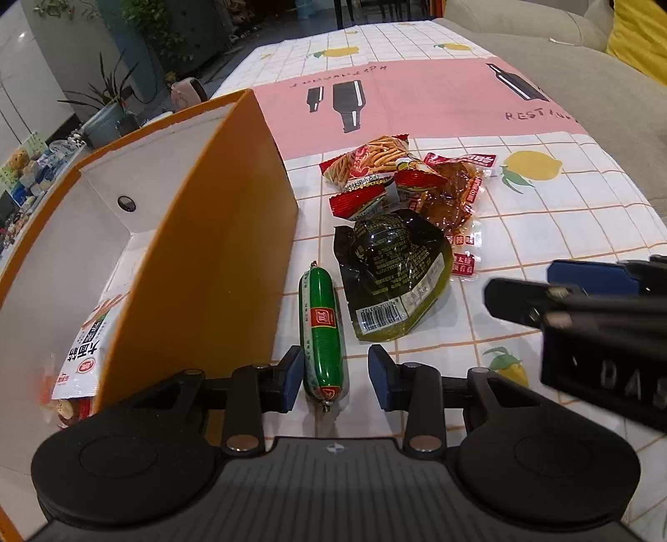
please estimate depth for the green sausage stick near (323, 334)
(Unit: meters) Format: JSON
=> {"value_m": 0.167}
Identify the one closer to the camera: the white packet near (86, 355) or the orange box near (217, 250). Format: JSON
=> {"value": "orange box"}
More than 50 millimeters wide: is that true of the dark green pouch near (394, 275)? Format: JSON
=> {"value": true}
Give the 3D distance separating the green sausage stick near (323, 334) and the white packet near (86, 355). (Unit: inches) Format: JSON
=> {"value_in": 7.3}
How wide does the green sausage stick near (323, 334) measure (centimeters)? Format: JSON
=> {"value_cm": 2.4}
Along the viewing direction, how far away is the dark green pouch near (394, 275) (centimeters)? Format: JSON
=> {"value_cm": 17.7}
